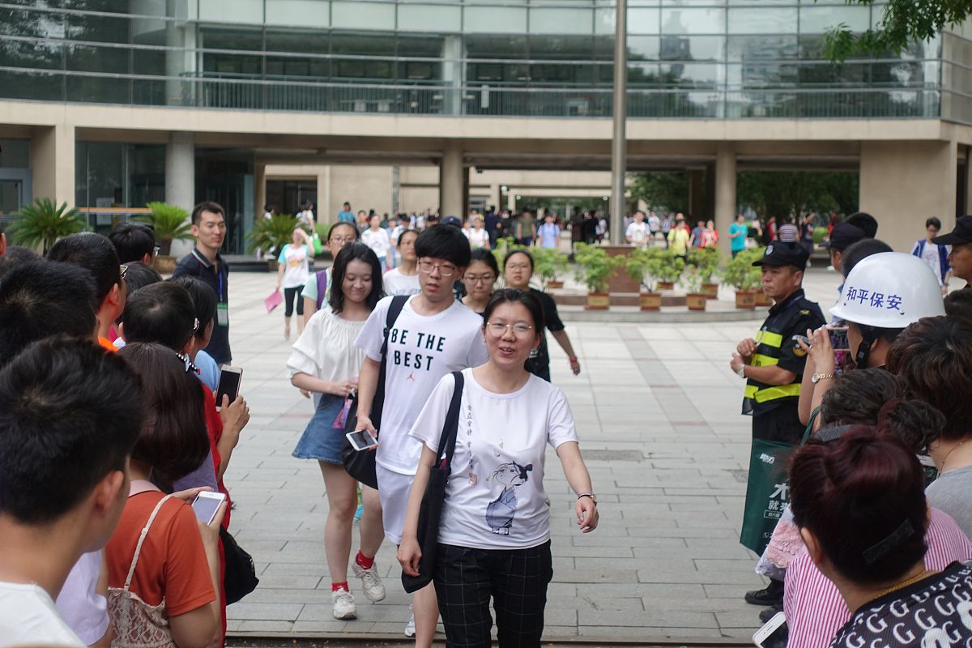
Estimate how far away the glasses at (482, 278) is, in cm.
915.0
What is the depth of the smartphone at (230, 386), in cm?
580.0
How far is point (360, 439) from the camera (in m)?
7.29
